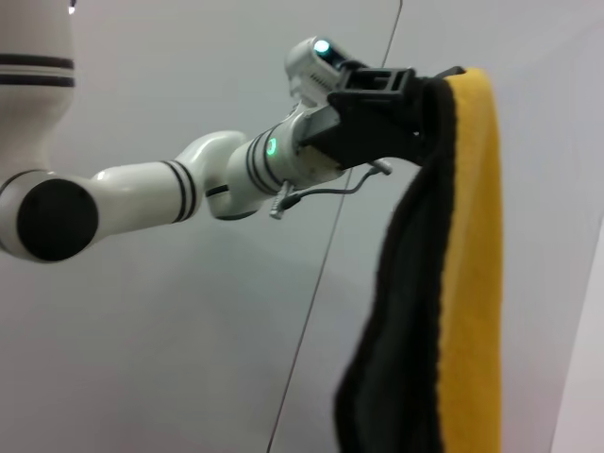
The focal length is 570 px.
* **the spot at [440, 54] distance from the spot at [4, 381] (centimetres):** 67.2
* **distance camera to the spot at [4, 381] (centimetres):** 59.5
* **more distant: the spot at [69, 316] or the spot at [518, 340]:** spot at [518, 340]
* **line length the spot at [69, 316] to the spot at [438, 30] (centimetres):** 60.4
